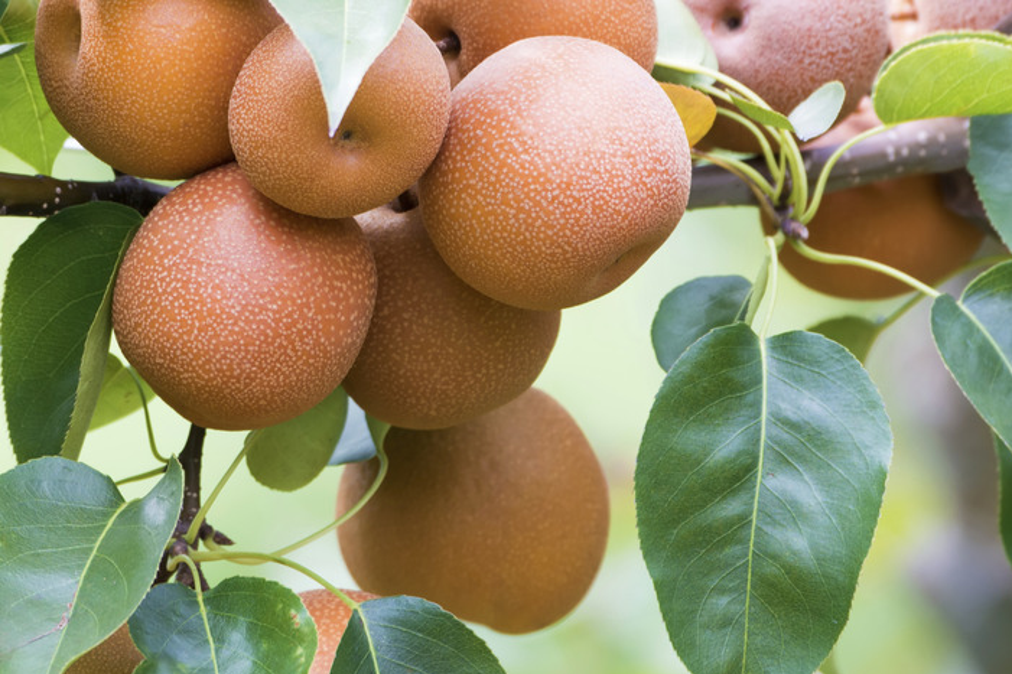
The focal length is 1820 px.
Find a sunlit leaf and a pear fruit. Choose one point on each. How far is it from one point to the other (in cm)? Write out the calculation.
Sunlit leaf: pixel (760, 508), depth ≈ 50.1 cm
Pear fruit: pixel (555, 172), depth ≈ 46.6 cm
Difference in the image plane ≈ 10.5 cm
Depth difference = 50.1 - 46.6 = 3.5 cm
Straight-line distance = √(difference in the image plane² + depth difference²) = √(10.5² + 3.5²) = 11.1 cm
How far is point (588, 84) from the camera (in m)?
0.472
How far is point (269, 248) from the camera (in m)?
0.467
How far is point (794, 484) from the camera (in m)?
0.503
